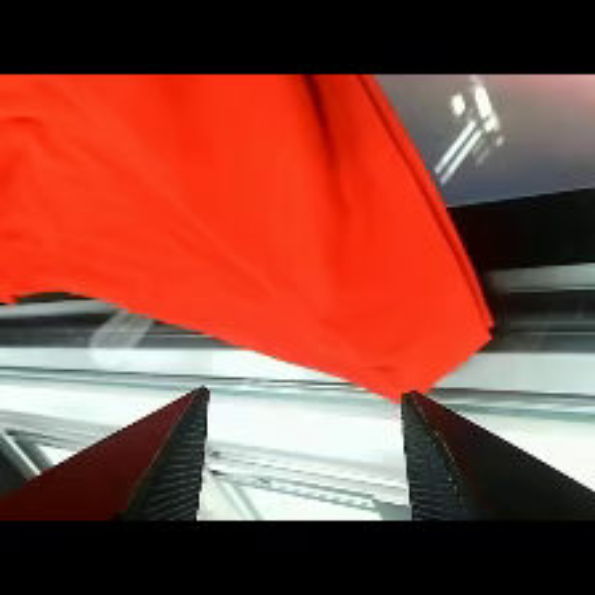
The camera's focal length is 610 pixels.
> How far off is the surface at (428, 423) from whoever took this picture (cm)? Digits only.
15.1
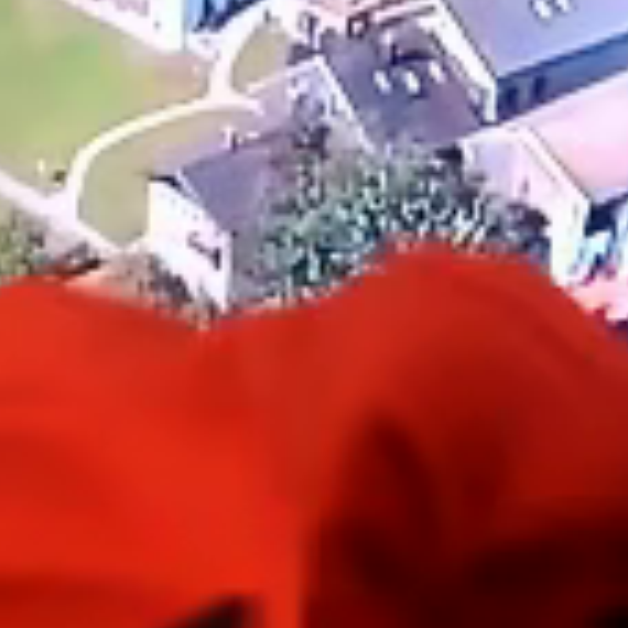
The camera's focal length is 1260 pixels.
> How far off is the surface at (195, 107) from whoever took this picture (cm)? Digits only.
26.7
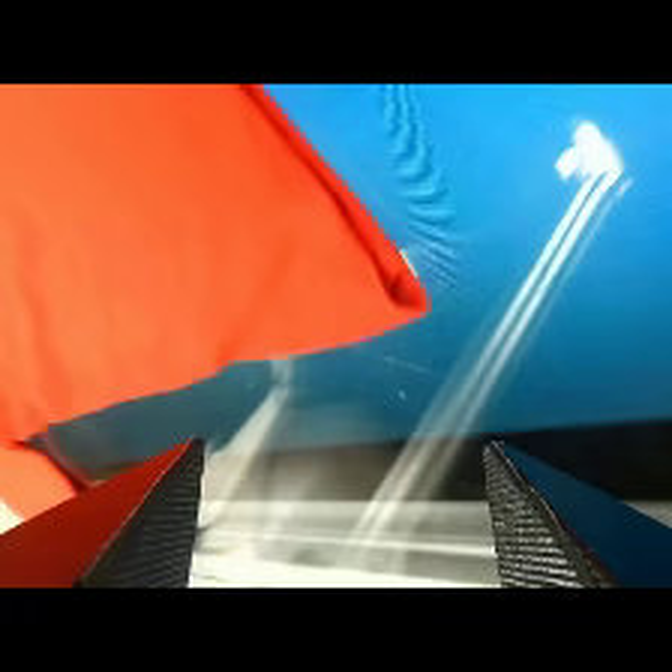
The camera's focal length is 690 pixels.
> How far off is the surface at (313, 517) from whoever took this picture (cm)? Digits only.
29.4
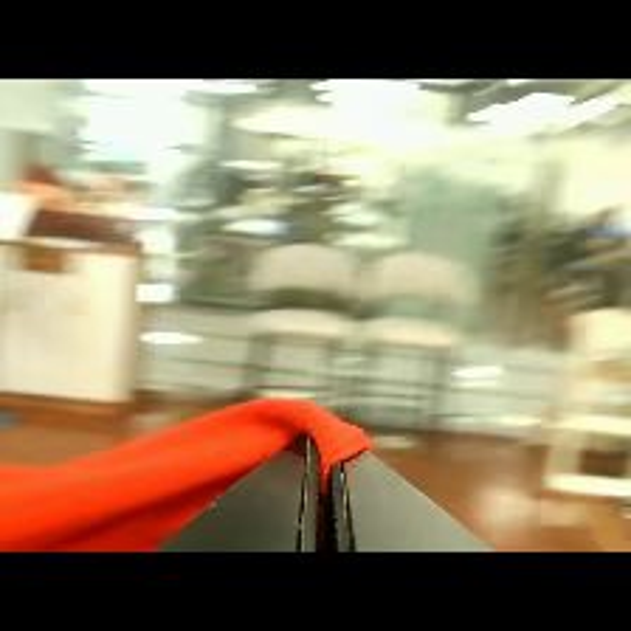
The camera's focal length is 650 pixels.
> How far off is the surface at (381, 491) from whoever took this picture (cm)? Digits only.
12.4
